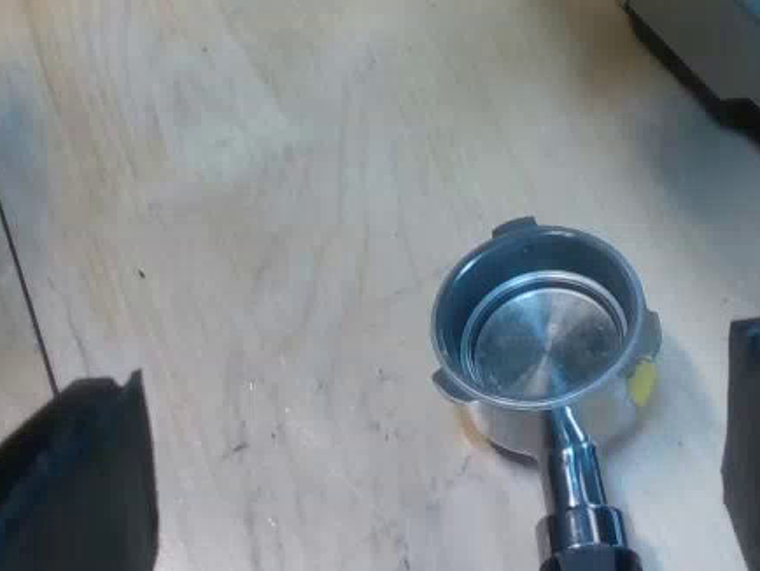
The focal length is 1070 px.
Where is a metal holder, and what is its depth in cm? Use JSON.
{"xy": [547, 338], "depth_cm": 31.3}
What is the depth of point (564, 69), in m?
0.40
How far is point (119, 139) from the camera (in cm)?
40.4
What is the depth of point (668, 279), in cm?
34.1
